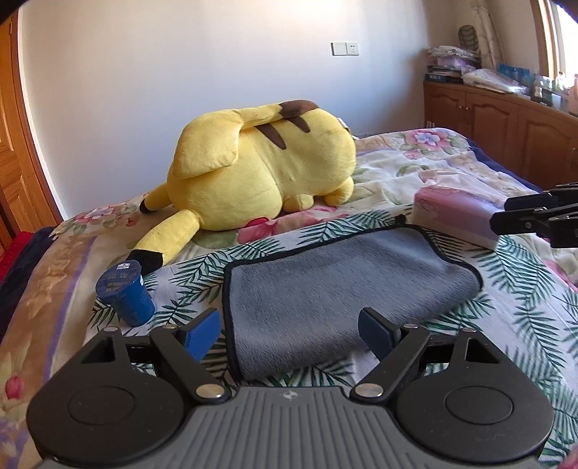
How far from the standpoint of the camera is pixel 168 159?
4.184 feet

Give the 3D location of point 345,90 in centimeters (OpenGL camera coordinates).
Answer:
(30.3, 90.1, -131.0)

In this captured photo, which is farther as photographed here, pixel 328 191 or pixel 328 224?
pixel 328 191

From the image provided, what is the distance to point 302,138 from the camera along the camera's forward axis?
458 mm

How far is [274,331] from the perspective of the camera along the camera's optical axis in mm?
244

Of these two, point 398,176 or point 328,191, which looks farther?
point 398,176

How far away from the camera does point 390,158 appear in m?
0.69

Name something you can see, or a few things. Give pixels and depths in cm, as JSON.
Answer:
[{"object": "small blue foil-lidded cup", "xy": [125, 294], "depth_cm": 25.6}, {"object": "large yellow plush toy", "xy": [267, 162], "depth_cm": 45.9}, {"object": "leaf-print cloth", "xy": [202, 267], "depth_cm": 37.2}]

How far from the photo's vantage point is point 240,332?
243mm

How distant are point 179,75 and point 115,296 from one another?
4.183 ft

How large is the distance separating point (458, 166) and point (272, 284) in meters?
0.65

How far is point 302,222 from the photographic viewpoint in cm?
46.8

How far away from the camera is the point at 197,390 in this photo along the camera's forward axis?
5.8 cm

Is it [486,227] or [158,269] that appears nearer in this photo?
[486,227]

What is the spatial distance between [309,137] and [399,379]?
46.2 cm

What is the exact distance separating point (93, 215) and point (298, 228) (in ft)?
1.90

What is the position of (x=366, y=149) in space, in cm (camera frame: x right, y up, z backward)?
(22.2, 29.6, -73.6)

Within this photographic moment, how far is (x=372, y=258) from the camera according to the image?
0.33 meters
